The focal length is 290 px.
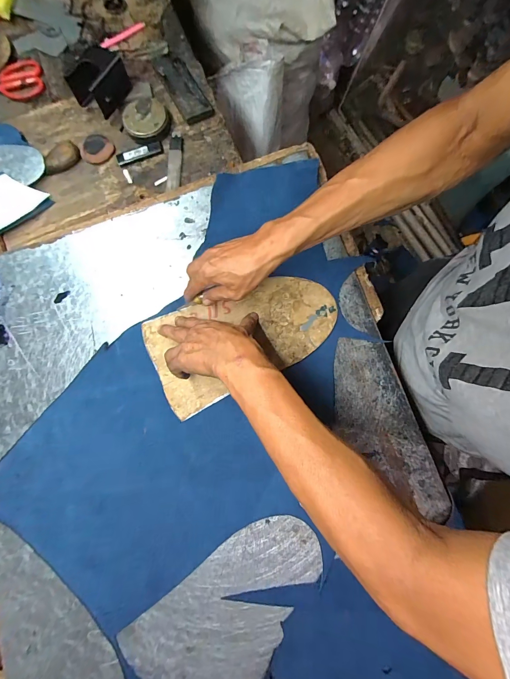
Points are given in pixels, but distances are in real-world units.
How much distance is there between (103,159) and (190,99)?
18.7 cm

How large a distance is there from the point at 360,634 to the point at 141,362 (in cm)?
47.2

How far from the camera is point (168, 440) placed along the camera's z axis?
423 mm

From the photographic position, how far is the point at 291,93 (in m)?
0.986

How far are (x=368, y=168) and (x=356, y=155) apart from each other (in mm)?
1482

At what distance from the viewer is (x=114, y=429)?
42.6cm

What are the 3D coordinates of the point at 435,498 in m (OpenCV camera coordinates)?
(0.250, 0.221, 0.405)

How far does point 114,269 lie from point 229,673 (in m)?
0.577

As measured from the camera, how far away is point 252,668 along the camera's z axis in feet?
1.226

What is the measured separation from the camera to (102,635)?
0.383 meters

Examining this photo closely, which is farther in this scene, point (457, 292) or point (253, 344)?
point (457, 292)

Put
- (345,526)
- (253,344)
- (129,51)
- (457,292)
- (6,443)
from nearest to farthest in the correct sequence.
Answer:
1. (345,526)
2. (253,344)
3. (457,292)
4. (6,443)
5. (129,51)

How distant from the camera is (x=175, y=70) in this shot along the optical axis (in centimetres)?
53.5

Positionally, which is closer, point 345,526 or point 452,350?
point 345,526

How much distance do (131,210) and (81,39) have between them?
17.03 inches

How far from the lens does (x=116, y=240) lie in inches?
18.43

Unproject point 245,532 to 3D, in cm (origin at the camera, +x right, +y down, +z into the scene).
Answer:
(-1.3, 26.7, 40.3)

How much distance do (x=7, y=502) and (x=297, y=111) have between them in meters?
1.366

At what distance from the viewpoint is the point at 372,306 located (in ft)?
1.472

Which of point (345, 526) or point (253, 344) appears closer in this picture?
point (345, 526)

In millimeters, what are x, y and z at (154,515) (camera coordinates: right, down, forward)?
(-138, 241, 399)

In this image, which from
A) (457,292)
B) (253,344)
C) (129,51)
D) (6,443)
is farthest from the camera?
(129,51)

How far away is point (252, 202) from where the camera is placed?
1.520 feet
